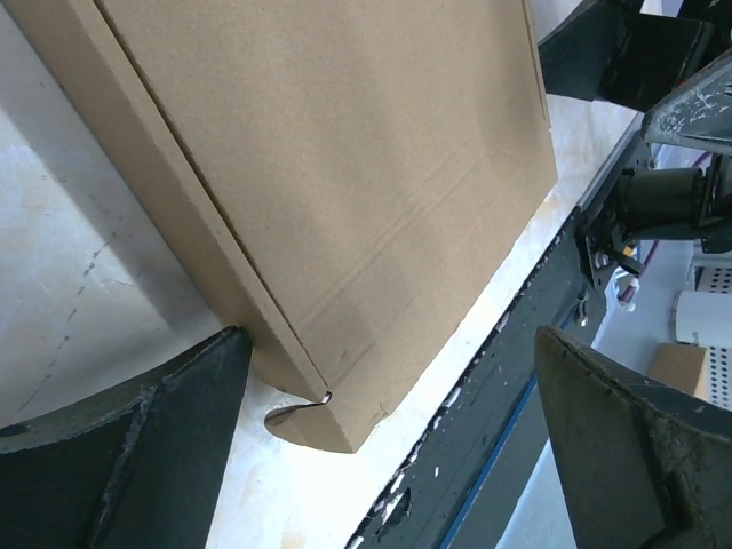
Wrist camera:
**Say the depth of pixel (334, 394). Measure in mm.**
I'd estimate 157 mm.

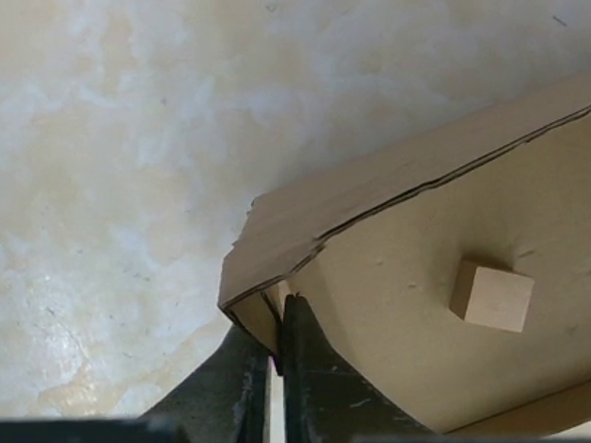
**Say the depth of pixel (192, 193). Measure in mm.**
I'd estimate 286 mm.

